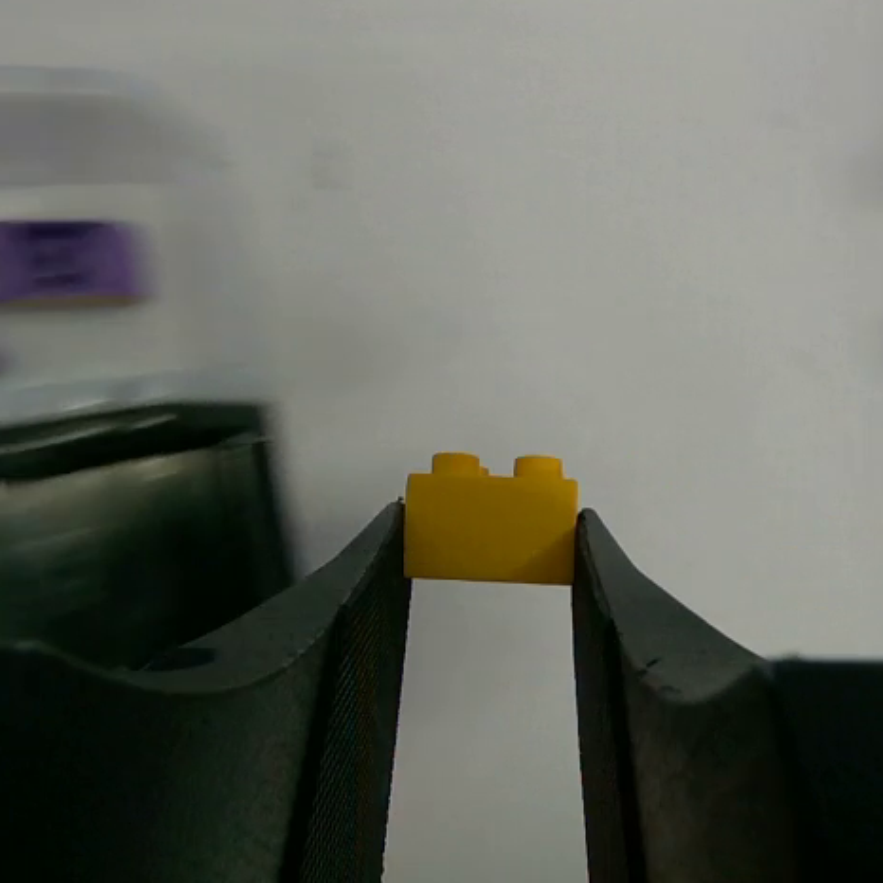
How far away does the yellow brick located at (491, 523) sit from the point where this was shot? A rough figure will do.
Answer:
I'd estimate 5 in.
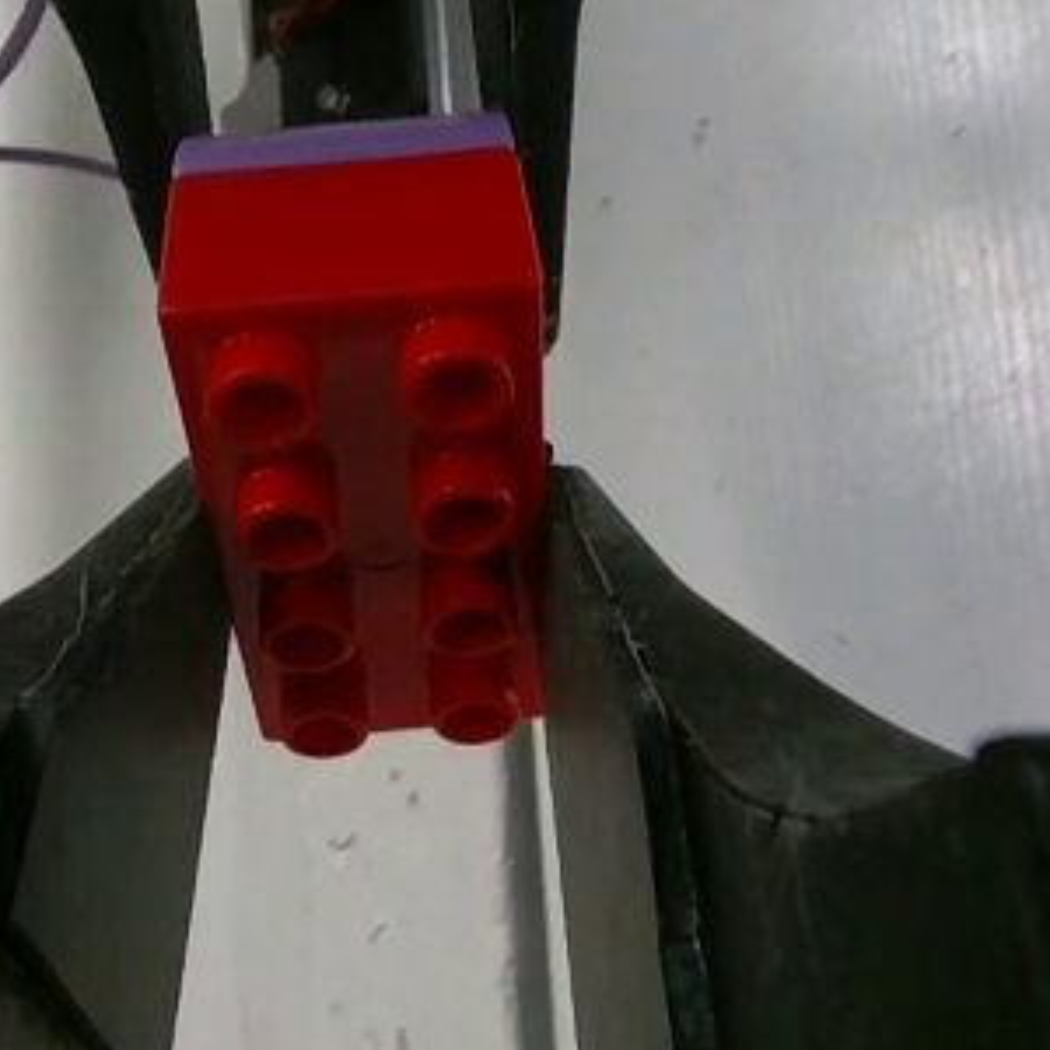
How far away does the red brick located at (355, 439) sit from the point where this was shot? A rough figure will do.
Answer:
I'd estimate 5 in.
